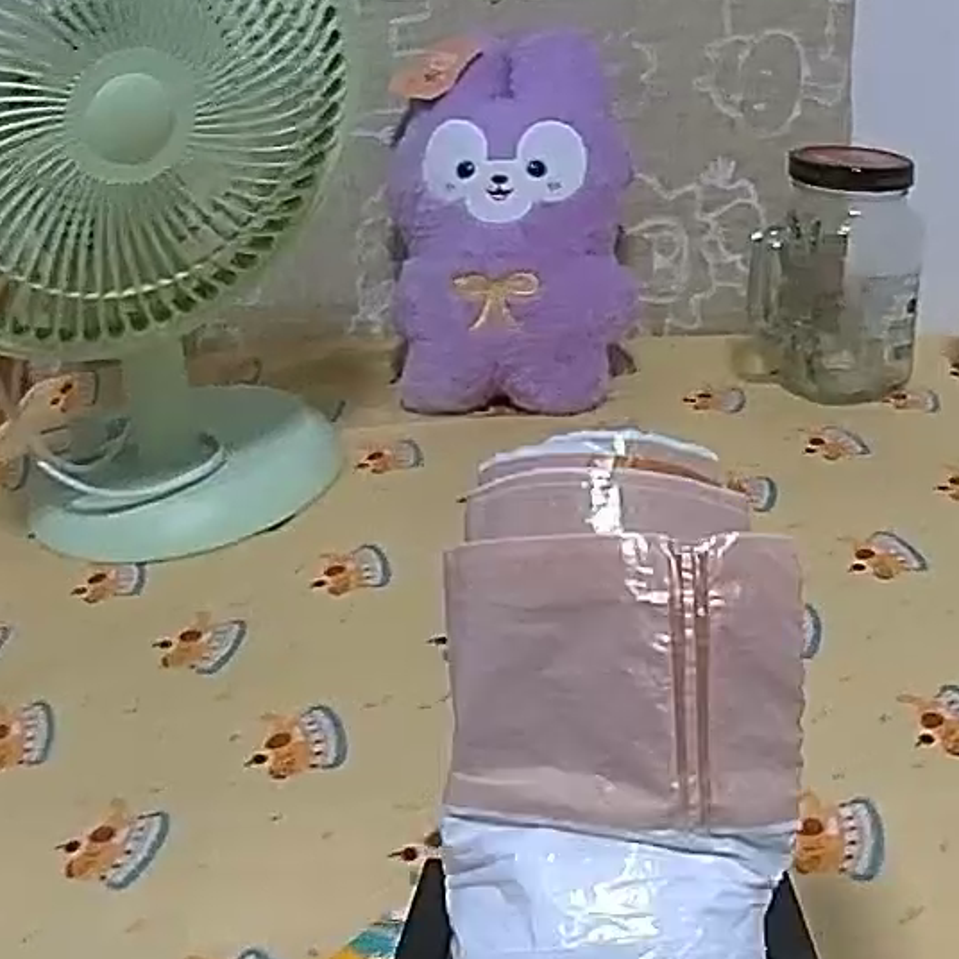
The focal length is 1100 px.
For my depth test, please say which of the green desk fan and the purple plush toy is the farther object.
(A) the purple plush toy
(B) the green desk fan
(A)

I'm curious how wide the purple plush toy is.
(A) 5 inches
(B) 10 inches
(A)

